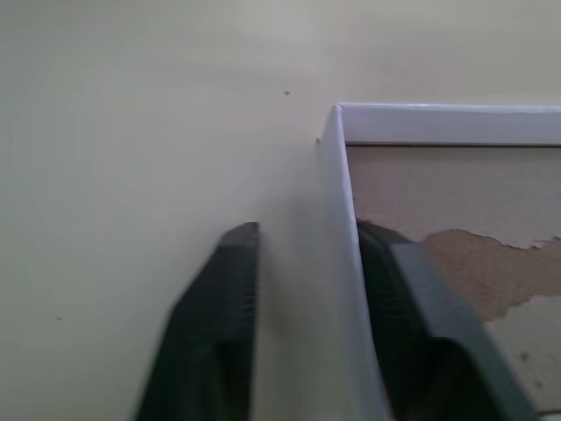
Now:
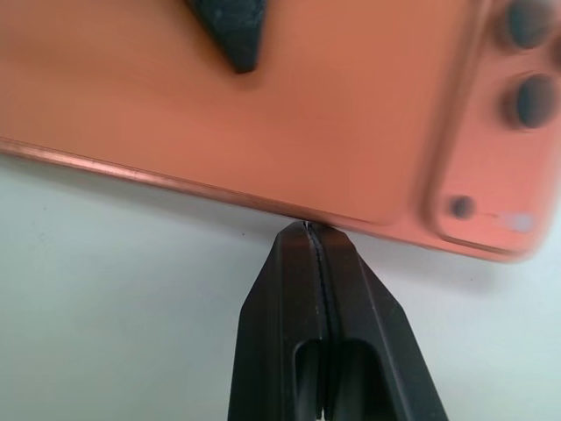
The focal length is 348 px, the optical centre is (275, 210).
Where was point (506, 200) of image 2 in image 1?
out of view
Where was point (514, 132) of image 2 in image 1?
out of view
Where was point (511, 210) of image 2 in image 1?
out of view
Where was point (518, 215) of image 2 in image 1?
out of view
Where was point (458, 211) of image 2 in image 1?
out of view
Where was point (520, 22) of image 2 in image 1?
out of view
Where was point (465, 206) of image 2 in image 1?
out of view
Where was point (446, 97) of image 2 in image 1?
out of view
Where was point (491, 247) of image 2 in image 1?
out of view
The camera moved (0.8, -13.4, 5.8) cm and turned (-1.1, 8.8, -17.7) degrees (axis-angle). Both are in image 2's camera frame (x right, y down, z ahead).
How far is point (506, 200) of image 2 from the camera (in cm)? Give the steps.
Same point in image 1: out of view, so can't triangulate
Depth ≈ 9.9 cm
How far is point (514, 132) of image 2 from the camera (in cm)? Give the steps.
Same point in image 1: out of view, so can't triangulate
Depth ≈ 9.8 cm
